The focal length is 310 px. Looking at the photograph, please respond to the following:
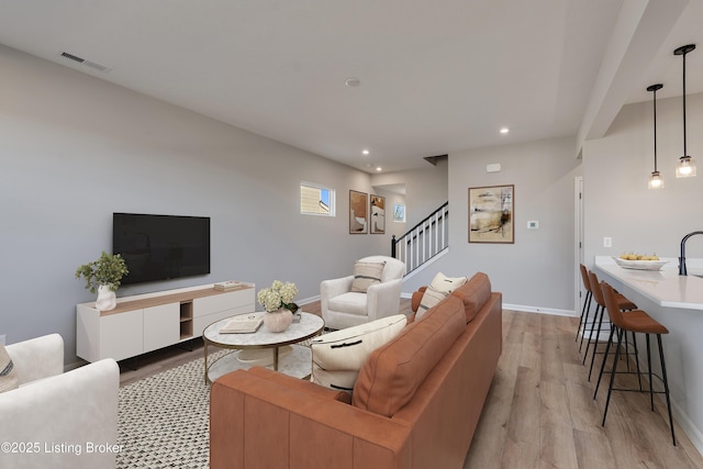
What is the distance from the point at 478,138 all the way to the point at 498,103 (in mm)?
1339

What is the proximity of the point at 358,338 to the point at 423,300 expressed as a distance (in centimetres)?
145

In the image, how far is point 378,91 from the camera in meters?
3.27

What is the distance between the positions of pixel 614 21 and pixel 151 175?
426 cm

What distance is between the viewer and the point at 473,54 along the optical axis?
8.49 feet

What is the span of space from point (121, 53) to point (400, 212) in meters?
7.41

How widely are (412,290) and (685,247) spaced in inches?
147

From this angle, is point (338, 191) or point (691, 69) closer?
point (691, 69)

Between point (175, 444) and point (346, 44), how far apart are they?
9.70ft

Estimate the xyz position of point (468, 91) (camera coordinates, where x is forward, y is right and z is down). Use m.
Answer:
(3.27, 1.22, -1.49)

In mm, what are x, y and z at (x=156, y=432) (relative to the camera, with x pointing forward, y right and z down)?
(1960, -1216, 1233)

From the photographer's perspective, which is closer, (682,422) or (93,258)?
(682,422)

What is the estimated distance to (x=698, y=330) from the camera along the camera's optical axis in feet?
6.47

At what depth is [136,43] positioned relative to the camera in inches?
96.3

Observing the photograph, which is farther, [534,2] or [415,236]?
[415,236]

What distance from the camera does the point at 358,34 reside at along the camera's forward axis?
7.65 feet

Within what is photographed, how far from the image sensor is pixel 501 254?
17.2ft

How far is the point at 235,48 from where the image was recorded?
253 cm

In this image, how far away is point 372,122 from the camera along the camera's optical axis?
4160mm

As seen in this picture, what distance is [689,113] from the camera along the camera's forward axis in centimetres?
329

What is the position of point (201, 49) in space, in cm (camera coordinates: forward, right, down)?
(253, -121, -149)

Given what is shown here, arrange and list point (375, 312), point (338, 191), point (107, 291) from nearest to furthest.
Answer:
point (107, 291), point (375, 312), point (338, 191)

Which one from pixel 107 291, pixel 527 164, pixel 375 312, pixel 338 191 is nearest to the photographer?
pixel 107 291
